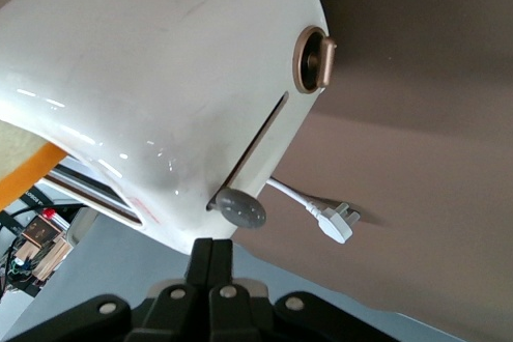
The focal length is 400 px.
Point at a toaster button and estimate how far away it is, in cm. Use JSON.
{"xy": [241, 206], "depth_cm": 17.1}
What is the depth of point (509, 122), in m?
0.240
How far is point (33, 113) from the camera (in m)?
0.178
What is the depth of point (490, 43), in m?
0.210
